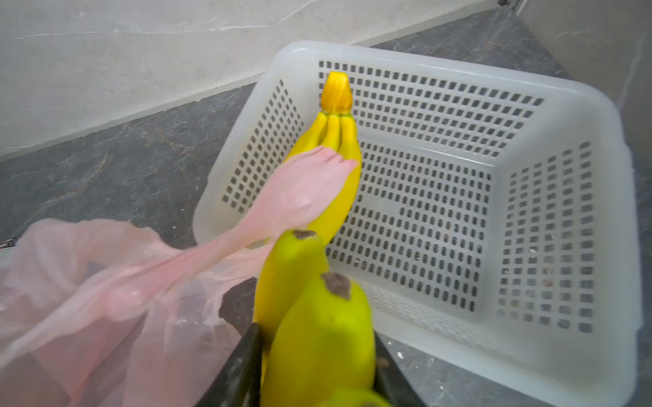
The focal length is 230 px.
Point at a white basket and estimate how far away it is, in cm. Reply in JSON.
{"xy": [485, 242], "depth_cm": 27.9}
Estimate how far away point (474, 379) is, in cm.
23.9
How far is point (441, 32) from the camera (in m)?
0.417
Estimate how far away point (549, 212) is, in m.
0.232
